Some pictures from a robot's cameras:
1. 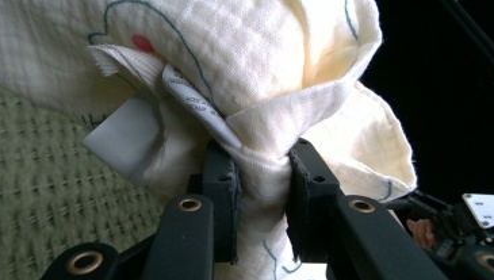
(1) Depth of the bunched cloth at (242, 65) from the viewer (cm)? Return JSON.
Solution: {"value_cm": 8.2}
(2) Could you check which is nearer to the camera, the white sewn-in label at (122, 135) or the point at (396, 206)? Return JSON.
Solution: {"value": "white sewn-in label at (122, 135)"}
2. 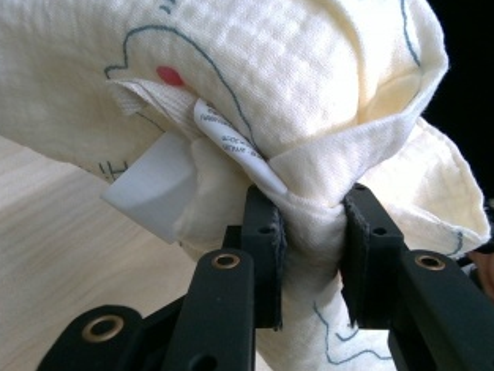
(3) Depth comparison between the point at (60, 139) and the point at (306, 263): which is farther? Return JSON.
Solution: {"value": "point at (60, 139)"}
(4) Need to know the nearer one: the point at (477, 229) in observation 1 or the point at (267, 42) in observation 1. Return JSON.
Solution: {"value": "point at (267, 42) in observation 1"}
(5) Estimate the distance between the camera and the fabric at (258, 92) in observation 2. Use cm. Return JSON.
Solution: {"value_cm": 8.4}
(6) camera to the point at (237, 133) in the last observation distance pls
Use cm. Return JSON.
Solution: {"value_cm": 9.1}
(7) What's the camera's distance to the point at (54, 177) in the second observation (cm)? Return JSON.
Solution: {"value_cm": 19.9}
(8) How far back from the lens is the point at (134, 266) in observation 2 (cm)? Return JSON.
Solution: {"value_cm": 19.9}
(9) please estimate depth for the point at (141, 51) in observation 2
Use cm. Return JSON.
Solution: {"value_cm": 9.3}
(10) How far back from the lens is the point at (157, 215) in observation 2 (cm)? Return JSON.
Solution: {"value_cm": 10.4}
